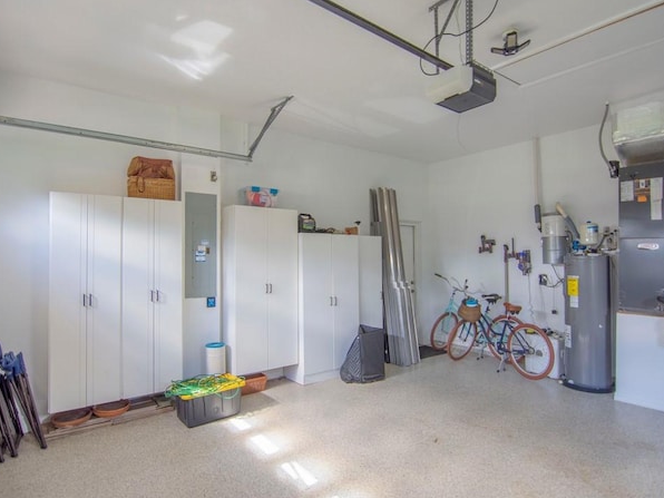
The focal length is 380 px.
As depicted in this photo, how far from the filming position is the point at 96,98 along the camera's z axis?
3735 mm

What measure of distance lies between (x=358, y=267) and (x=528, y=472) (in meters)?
2.99

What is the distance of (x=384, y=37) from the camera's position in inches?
105

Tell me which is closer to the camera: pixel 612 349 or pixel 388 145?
pixel 612 349

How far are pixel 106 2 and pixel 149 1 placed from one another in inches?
11.3

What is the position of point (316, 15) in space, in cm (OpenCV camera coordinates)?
(-10, -160, 261)

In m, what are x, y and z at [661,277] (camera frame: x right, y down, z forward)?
(3.21, 0.28, 3.79)

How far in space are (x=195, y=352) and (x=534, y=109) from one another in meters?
4.67

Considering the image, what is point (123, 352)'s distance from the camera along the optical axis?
356 cm

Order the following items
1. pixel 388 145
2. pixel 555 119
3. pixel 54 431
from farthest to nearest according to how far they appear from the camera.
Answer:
1. pixel 388 145
2. pixel 555 119
3. pixel 54 431

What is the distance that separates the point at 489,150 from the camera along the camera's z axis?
6008 millimetres

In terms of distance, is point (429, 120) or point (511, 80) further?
point (429, 120)

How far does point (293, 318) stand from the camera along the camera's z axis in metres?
4.62

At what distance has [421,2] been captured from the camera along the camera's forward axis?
2499 millimetres

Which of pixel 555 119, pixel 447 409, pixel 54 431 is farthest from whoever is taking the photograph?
pixel 555 119

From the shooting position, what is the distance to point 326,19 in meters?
2.66

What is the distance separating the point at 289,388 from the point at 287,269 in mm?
1393

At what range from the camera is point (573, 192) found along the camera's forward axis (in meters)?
5.07

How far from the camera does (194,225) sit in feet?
13.6

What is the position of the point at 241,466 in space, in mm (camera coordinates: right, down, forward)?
(-664, 1584, 2768)

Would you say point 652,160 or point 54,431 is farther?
point 652,160

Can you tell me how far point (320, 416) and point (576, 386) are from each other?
117 inches

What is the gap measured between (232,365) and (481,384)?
2.91m
